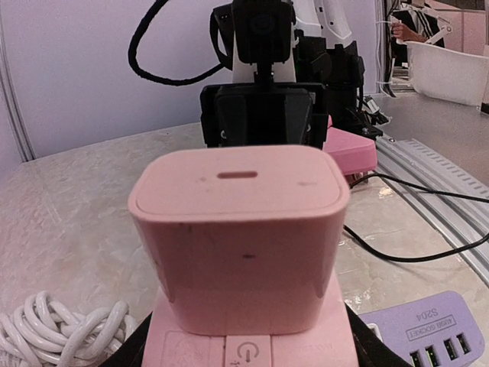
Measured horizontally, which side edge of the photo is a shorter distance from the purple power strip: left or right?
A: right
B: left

A

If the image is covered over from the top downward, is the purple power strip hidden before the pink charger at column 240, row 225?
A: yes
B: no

B

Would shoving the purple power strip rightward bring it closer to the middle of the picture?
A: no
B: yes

A

